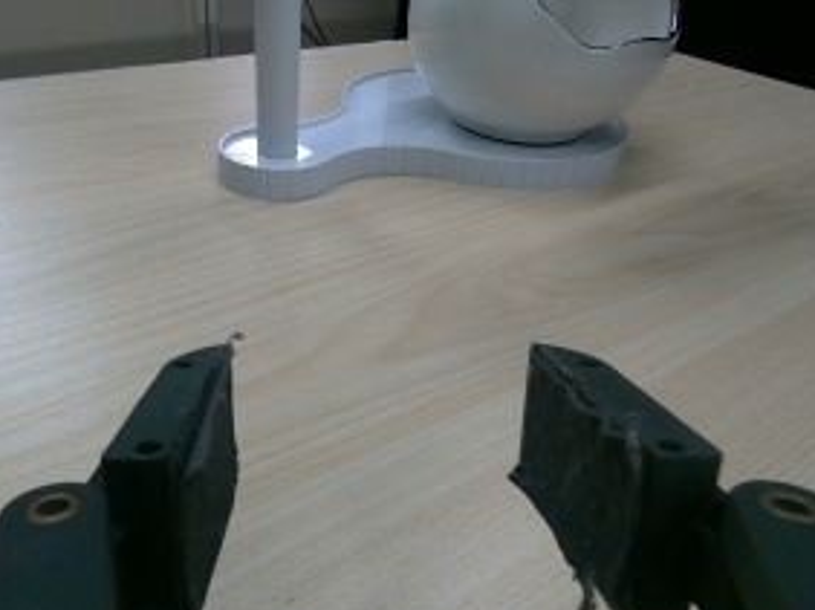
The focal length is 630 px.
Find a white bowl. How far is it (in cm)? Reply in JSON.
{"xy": [536, 65], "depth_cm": 28.5}
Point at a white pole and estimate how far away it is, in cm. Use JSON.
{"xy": [276, 96], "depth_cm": 28.5}
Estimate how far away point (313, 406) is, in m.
0.19
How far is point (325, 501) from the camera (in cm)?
16.0
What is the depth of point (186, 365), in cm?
9.5
